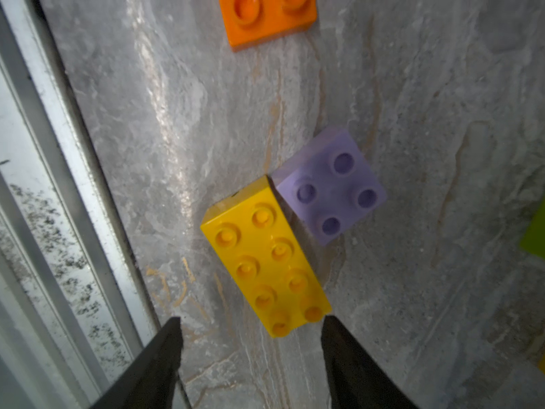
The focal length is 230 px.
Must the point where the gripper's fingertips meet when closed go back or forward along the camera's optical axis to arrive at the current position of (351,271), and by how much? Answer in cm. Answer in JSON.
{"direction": "forward", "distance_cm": 3.3}

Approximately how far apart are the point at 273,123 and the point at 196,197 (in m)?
0.048

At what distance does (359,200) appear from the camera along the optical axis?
0.309ft

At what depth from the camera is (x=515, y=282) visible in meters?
0.143

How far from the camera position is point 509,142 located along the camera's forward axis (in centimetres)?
11.4

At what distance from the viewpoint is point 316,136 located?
103 mm

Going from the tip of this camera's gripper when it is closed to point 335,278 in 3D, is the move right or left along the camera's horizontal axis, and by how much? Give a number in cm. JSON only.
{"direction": "right", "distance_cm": 4.1}

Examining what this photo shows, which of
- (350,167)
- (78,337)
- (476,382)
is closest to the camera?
(350,167)

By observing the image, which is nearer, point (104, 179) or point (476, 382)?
point (104, 179)

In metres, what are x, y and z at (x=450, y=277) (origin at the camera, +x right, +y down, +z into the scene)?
(0.099, 0.038, 0.137)

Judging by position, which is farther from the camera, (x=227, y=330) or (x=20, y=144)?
(x=227, y=330)

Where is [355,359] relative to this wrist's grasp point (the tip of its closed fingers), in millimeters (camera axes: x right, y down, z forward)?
(32, -5, -23)

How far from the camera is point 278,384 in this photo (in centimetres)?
15.2

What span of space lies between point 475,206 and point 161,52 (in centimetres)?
16.0

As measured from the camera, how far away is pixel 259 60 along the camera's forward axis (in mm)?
90

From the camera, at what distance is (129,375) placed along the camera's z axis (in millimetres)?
63

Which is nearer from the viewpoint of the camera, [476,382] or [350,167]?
[350,167]

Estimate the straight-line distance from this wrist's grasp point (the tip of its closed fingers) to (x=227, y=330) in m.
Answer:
0.047

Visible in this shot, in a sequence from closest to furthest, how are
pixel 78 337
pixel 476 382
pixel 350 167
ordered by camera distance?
pixel 350 167
pixel 78 337
pixel 476 382

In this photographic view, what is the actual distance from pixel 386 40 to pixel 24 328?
0.722 ft

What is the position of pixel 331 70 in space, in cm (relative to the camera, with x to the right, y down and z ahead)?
(2.4, -5.1, 9.5)

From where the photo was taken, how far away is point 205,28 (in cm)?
8.5

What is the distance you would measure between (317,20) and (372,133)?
0.159ft

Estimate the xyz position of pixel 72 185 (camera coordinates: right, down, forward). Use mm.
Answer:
(-93, -8, 99)

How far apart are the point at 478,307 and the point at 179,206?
18.0cm

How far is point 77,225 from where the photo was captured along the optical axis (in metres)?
0.104
